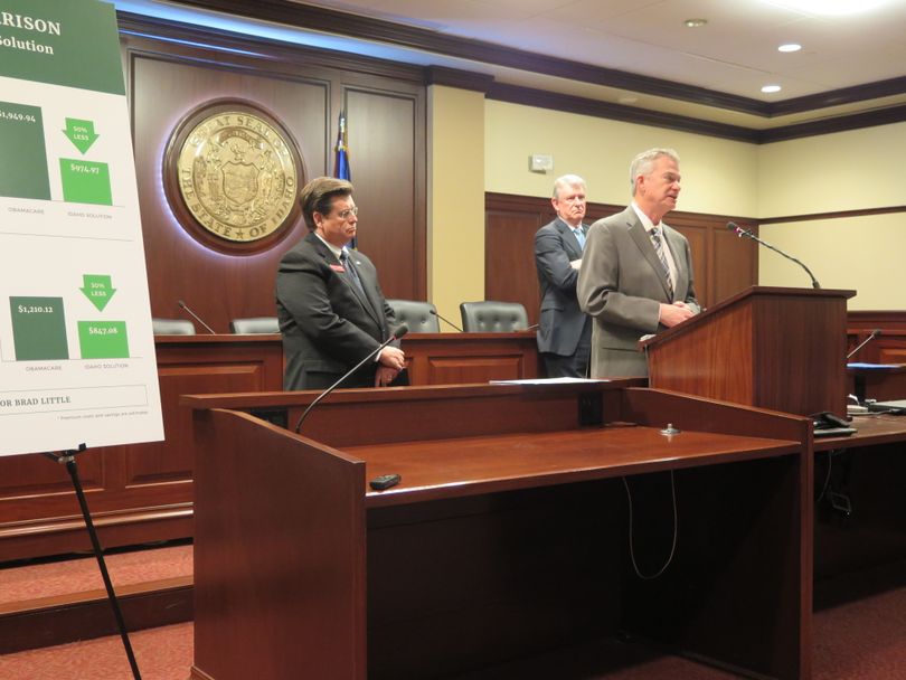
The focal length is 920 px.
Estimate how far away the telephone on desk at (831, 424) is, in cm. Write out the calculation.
Edge pixels: (812, 431), (855, 429)
Real size ~ 11.0 cm
Size in pixels = sqrt((855 - 812)**2 + (431 - 429)**2) = 43 px
Distance = focal length * real size / size in pixels = 920 * 11.0 / 43 = 235.3 cm
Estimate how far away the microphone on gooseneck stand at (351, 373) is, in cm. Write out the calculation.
Edge pixels: (295, 426), (406, 325)
Real size ~ 30.9 cm
Size in pixels = sqrt((406 - 295)**2 + (426 - 325)**2) = 150 px
Distance = focal length * real size / size in pixels = 920 * 30.9 / 150 = 189.5 cm
